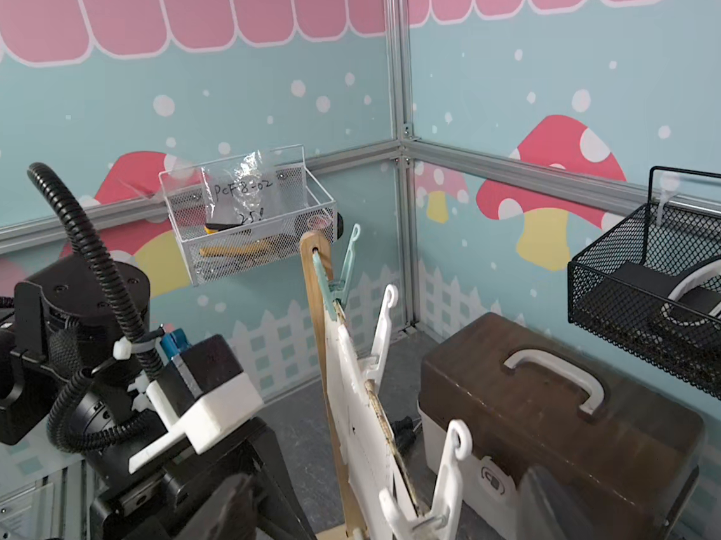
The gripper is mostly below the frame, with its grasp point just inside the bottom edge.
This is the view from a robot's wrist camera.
| in-hand camera vertical offset from the gripper's centerline to the white clothespin located at (425, 537) | 8.6 centimetres down. |
| forward gap from the jaw tips along the gripper's pointing direction to the teal clothespin located at (332, 286) | 23.6 centimetres. |
| the teal clothespin located at (332, 286) lateral offset from the jaws | 4.0 centimetres to the left. |
| the white clothespin located at (425, 537) left/right of gripper | Right. |
